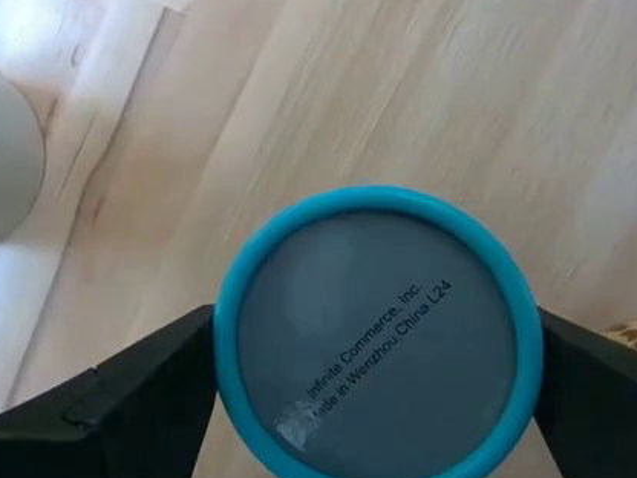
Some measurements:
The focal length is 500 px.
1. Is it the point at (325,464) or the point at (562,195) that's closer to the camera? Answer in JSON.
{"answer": "point at (325,464)"}
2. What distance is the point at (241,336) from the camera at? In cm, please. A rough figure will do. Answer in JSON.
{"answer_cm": 10}
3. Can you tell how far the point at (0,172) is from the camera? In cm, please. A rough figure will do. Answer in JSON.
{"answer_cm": 24}
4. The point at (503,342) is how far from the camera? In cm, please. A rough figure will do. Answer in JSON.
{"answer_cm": 9}
